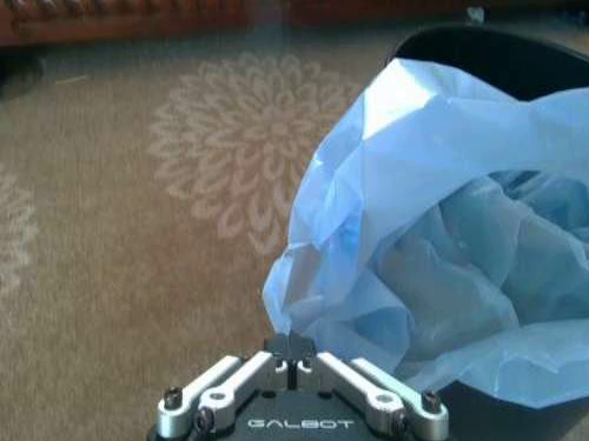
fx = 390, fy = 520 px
Quick one: depth of the spot at (304, 321)?
=> Around 8.0 in.
Which one is more in the foreground, the spot at (91, 265) or the spot at (310, 374)?
=> The spot at (310, 374).
What's the depth to the spot at (483, 352)?
=> Around 7.5 in.
What distance separates the spot at (138, 293) from the camera?
=> Around 17.8 in.
I'm wondering how far the spot at (310, 374) is from the spot at (483, 352).
=> Around 3.7 in.
How far is it from the spot at (138, 293) over to the spot at (91, 265)?
=> Around 2.8 in.
